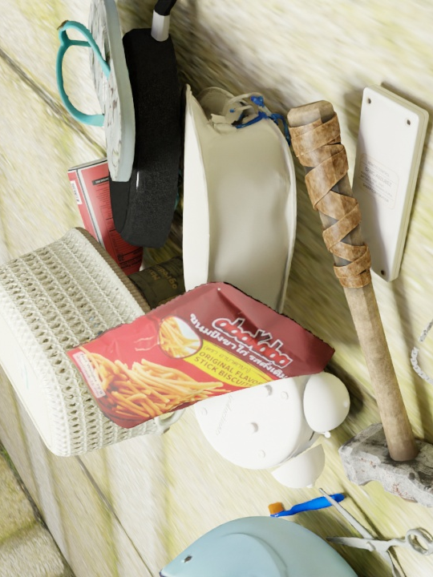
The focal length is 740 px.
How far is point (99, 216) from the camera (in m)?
0.89
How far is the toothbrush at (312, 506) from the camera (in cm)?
79.8
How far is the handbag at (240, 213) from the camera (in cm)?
64.2
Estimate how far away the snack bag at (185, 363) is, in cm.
61.6
